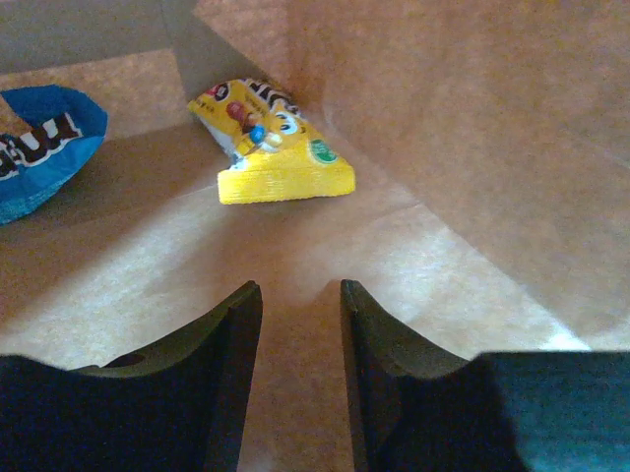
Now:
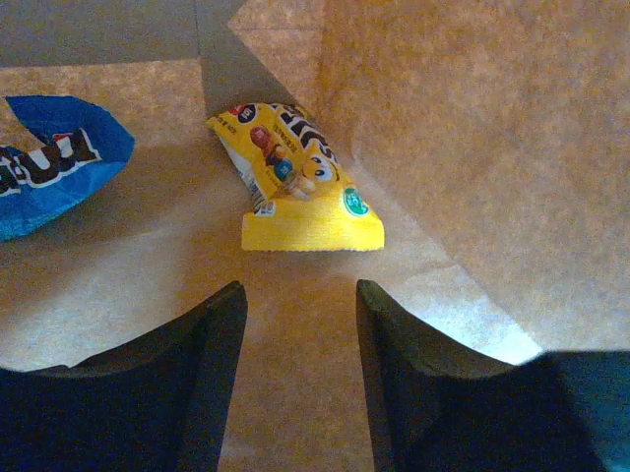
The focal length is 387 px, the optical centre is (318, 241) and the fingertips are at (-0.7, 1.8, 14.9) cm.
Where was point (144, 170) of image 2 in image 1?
[135, 155]
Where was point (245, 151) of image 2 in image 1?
[224, 127]
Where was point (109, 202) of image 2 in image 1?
[105, 183]
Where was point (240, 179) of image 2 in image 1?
[223, 152]
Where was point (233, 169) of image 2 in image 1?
[216, 145]
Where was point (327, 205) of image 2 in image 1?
[294, 155]
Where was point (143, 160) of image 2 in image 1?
[133, 146]
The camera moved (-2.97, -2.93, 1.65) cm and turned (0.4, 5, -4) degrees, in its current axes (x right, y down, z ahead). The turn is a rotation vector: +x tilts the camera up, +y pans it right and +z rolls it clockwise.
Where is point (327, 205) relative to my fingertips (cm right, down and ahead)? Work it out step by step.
In image 1: (294, 155)
Lens distortion: small
Corrected for the turn = (294, 155) rotated by (-0.4, -5, 4) degrees = (266, 154)
Shift in x = 266 - 327 = -61 px
Pixels from centre = 266 - 318 = -52 px
Depth = (focal length × move right - pixels from centre × move ahead) / shift = (387 × (-2.97) - (-52) × 1.65) / (-61) = (-1149.39 - (-85.8)) / (-61) = -1063.59 / (-61) = 17.4 cm
Right of the camera = (x - centre x) × depth / focal length = (327 - 318) × 17.4 / 387 = 0.4 cm
Down from the camera = (y - centre y) × depth / focal length = (205 - 241) × 17.4 / 387 = -1.6 cm
Offset = (right, down, depth) - fingertips = (0.4, -1.6, 17.4) - (-0.7, 1.8, 14.9) = (1.1, -3.4, 2.5) cm
Between the fingers? no
